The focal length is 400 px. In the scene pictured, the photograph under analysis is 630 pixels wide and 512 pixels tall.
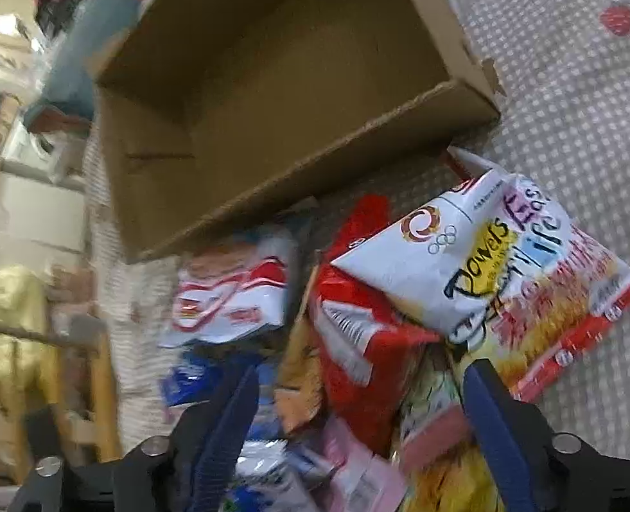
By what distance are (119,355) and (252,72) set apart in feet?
1.34

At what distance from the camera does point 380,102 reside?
249 mm

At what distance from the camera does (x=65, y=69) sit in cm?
51.3

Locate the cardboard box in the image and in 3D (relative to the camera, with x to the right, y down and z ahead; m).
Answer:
(275, 51), at (-0.037, -0.171, 0.301)

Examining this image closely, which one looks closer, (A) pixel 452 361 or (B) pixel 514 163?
(A) pixel 452 361

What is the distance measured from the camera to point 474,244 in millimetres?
144

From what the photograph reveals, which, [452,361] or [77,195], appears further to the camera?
[77,195]

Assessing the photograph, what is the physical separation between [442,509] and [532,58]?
242 mm

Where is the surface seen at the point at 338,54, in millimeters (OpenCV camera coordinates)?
(14, -148, 266)

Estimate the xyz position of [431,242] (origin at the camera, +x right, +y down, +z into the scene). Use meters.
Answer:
(0.044, -0.005, 0.145)

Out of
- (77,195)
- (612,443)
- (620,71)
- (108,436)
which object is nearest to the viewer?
(612,443)

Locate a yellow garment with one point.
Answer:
(13, 298)

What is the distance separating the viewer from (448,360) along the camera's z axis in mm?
147

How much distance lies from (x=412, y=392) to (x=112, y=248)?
20.62 inches

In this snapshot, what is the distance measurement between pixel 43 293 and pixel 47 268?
187 mm

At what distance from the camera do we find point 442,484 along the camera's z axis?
0.438ft

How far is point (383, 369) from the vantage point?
135 mm

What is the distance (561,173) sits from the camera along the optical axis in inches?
6.45

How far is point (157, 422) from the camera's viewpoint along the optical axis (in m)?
0.37
